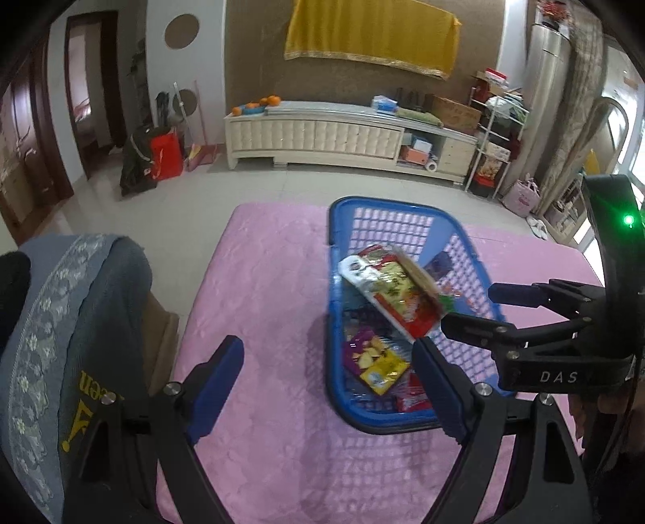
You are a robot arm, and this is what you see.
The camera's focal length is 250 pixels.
> Estimate how far from the lens pixel column 396, row 189 is. Report lengths in cm.
Roughly 140.1 cm
> Has pixel column 167, row 139 got more than 270 cm of space between it and the camera? True or false?
False
> Pixel column 251, row 249 vs pixel column 257, row 156, which is nearer the lens?
Pixel column 251, row 249
> Tell me the distance from the viewpoint to pixel column 303, row 441. Report lengths in cm.
Roughly 21.2 cm
> How far do you reckon pixel column 303, row 441 is from pixel column 167, row 139, in cm?
Roughly 170.9 cm
> Quick one: pixel column 314, row 388 nearer the lens than pixel column 354, row 123? True or false?
True
> Based on this photo, what's the distance between pixel column 257, row 156 and pixel column 314, row 388, in cm?
Roughly 148.6 cm
> So how far is pixel column 396, row 189 from pixel column 354, row 123, in cm?
Roughly 47.3 cm
